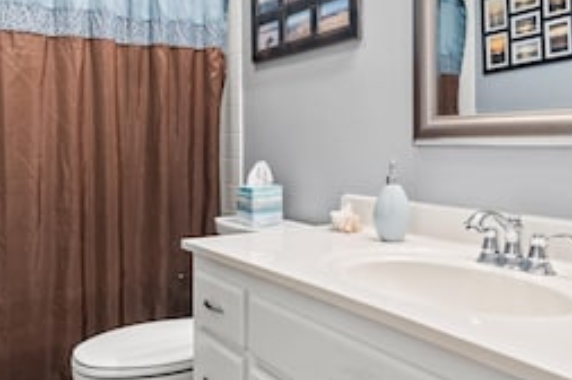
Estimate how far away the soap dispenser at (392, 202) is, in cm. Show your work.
Edges: (392, 161), (392, 242)
Real size: about 19.5 cm
Size in pixels = 242 - 161 = 81 px
Focal length: about 560 px
Distance from the camera = focal length * real size / size in pixels = 560 * 19.5 / 81 = 134.8 cm
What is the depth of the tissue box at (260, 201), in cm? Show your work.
Edges: (236, 204), (284, 204)
Real size: about 16.4 cm
Size in pixels = 284 - 236 = 48 px
Distance from the camera = focal length * real size / size in pixels = 560 * 16.4 / 48 = 191.3 cm
